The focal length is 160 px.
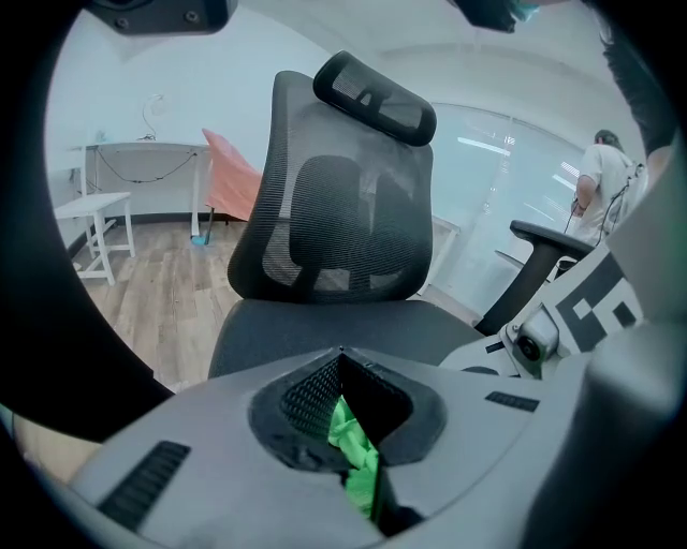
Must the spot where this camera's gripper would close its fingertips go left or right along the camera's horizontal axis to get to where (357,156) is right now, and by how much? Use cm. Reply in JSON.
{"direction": "right", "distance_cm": 2.8}

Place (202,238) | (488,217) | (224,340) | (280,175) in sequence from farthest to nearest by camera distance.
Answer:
1. (488,217)
2. (202,238)
3. (280,175)
4. (224,340)

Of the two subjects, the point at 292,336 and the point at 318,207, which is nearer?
the point at 292,336

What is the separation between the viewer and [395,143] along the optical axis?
1.225 ft

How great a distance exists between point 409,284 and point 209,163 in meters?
1.994

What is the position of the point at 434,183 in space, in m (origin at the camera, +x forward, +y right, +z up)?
(1.801, 1.205, 1.139)

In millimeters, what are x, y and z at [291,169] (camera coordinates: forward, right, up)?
(251, -89, 178)

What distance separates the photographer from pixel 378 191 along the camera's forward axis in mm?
346

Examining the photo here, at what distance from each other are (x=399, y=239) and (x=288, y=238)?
262mm

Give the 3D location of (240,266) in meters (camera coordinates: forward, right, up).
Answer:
(0.245, -0.168, 0.007)

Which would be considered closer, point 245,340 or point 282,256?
point 245,340

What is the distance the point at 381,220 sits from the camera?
0.354 metres

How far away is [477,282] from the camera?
5.317ft

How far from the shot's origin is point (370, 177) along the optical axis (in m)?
0.337

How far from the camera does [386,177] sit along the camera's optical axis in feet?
1.174

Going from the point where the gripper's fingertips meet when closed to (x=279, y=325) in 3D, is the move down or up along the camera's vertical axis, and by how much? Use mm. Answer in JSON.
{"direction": "down", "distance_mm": 25}

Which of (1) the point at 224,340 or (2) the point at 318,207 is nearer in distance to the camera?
(1) the point at 224,340

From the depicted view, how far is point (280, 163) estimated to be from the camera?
0.239m

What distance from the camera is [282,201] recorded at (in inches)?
9.70

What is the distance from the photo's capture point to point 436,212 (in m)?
1.854

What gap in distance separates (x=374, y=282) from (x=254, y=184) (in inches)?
45.87

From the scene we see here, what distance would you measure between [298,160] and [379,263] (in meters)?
0.275

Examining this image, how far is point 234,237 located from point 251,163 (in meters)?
0.878

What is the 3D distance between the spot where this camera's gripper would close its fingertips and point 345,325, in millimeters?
163

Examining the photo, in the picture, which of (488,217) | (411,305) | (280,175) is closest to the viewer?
(280,175)

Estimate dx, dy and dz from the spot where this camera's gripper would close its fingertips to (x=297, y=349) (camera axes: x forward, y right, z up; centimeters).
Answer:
(8.1, -6.4, -4.7)

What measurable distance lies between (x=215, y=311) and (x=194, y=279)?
12.75 inches
